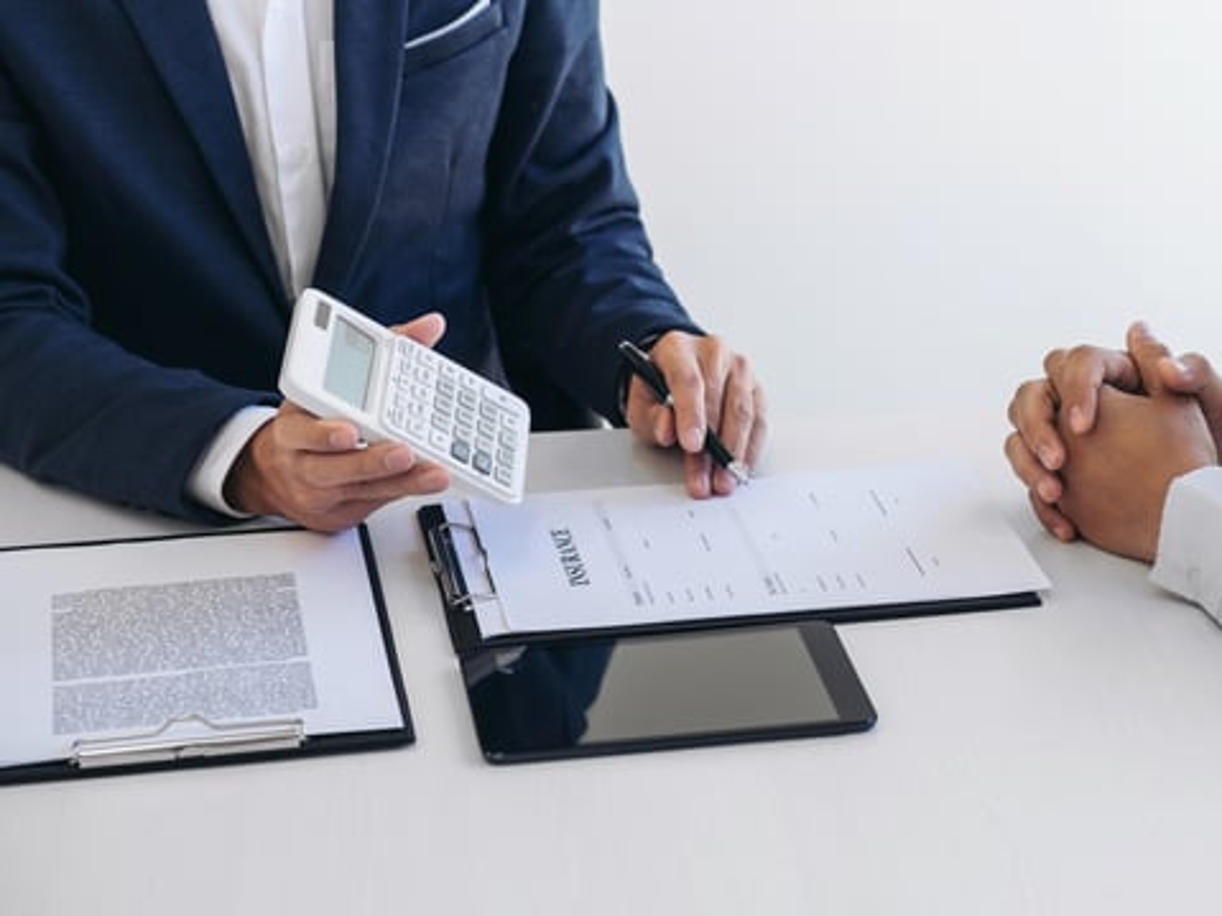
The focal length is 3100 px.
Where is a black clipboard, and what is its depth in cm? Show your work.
Pixel: (473, 547)
Endpoints: (437, 583), (1039, 603)
Span in the image = sqrt((1039 - 437)^2 + (603 - 583)^2) = 602 px
Physical span: about 30.3 cm
Depth = focal length * physical span / span in the image = 3100 * 30.3 / 602 = 156.0 cm
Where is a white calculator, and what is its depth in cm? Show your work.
Pixel: (406, 396)
Endpoints: (289, 330), (524, 463)
Span in the image = sqrt((524 - 289)^2 + (463 - 330)^2) = 270 px
Physical span: about 13.6 cm
Depth = focal length * physical span / span in the image = 3100 * 13.6 / 270 = 156.1 cm
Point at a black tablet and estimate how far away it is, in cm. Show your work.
Pixel: (662, 690)
Endpoints: (473, 705), (855, 679)
Span in the image = sqrt((855 - 473)^2 + (705 - 679)^2) = 383 px
Physical span: about 18.2 cm
Depth = focal length * physical span / span in the image = 3100 * 18.2 / 383 = 147.3 cm
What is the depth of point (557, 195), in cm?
195.3
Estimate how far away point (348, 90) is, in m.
1.785
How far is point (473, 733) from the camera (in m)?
1.432
